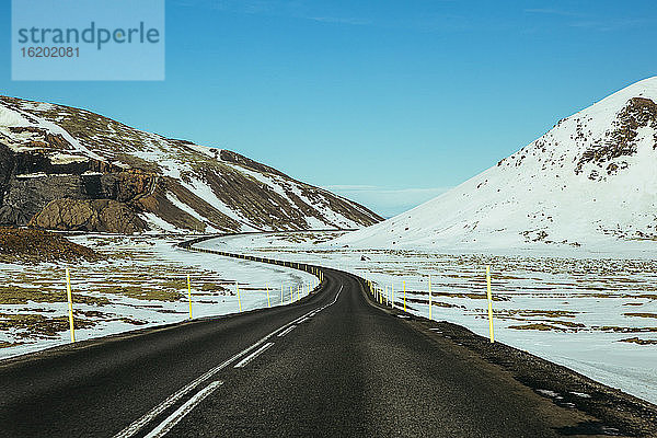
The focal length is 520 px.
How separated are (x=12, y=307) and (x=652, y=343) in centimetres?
2615

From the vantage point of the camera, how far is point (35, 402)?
23.5 feet

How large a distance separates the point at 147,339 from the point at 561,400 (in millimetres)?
10190

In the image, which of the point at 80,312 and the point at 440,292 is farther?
the point at 440,292

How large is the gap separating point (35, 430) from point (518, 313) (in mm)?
26552

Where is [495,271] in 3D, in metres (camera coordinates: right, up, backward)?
(20.48, -6.38, -63.91)

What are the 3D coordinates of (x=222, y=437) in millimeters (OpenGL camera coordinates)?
(-1146, -2368, -5648)

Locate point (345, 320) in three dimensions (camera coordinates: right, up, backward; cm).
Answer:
(62, -370, -1902)

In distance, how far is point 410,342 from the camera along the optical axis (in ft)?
43.1

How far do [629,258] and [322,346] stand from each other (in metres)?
82.1

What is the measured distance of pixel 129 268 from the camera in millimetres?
67125

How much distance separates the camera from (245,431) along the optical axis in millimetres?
5832

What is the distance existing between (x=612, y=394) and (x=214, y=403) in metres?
5.87

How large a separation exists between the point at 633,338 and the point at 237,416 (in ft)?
53.9

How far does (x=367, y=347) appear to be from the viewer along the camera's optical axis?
39.5 ft

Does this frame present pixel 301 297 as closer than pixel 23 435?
No

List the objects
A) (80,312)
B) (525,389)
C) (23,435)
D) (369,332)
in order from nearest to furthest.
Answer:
(23,435) → (525,389) → (369,332) → (80,312)

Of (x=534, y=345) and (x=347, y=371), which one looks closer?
(x=347, y=371)

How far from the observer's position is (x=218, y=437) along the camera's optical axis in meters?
5.65

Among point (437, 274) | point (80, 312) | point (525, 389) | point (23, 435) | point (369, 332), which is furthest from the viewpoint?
point (437, 274)

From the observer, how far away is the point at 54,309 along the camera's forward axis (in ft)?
80.6

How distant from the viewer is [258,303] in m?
37.6

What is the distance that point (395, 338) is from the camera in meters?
13.7
